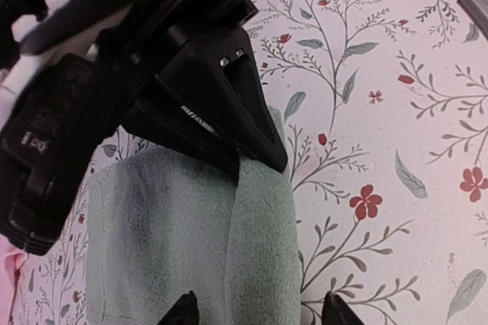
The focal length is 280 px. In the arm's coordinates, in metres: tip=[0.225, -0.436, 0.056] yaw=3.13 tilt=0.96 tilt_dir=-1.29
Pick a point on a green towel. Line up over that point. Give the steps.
Green towel: pixel (175, 230)
Going straight down, the gripper lands at: (272, 305)
Error right in the picture ≈ -0.079 m
Error up in the picture ≈ 0.045 m
Picture right, in the arm's axes = (cos(yaw), sin(yaw)) = (cos(3.13), sin(3.13)) = (-1.000, 0.012)
Picture up, in the arm's axes = (-sin(yaw), cos(yaw)) = (-0.012, -1.000)
Move = error right · picture right + error up · picture up = -0.079 · (-1.000, 0.012) + 0.045 · (-0.012, -1.000) = (0.078, -0.046) m
New position = tip + move = (0.225, -0.436) + (0.078, -0.046) = (0.303, -0.482) m
Length of the move = √(0.078² + (-0.046)²) = 0.091 m
Lined up to begin with (within 0.02 m)? 0.091 ≥ 0.02, so no
